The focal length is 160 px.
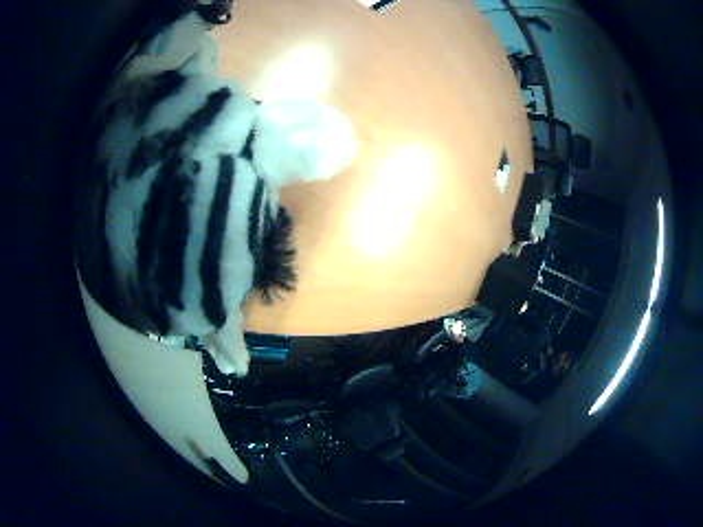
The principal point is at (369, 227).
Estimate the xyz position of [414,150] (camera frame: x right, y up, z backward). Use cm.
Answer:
(8.0, 14.0, -28.6)

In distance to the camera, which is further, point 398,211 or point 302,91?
point 398,211

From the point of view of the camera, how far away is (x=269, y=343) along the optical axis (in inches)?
11.39

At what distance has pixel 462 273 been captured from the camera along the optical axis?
1.951 ft

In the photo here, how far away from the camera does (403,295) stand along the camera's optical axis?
1.348 ft

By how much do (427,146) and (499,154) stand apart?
0.457 metres

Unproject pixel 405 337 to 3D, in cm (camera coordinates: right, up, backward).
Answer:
(48.3, -157.8, -202.1)

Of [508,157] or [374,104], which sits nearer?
[374,104]

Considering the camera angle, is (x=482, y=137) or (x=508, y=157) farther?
(x=508, y=157)

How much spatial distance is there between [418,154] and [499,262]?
2.957 ft

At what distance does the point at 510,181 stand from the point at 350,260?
87.9cm

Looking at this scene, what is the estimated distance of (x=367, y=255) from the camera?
305 millimetres

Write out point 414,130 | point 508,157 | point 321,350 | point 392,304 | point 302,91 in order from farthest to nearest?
point 321,350, point 508,157, point 392,304, point 414,130, point 302,91

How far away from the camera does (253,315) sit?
218 mm

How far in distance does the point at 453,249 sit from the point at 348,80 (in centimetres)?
50.3

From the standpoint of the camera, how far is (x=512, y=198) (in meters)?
0.750

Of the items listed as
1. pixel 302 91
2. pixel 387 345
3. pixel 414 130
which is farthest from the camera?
pixel 387 345

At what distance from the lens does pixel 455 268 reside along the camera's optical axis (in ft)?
1.781

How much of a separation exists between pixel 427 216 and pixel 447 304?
1.576 feet

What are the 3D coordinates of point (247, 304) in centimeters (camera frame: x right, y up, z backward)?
(-20.0, -12.7, -20.9)

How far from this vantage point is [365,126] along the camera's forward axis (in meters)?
0.226

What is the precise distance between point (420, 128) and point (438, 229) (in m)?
0.242

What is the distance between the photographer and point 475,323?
0.960m
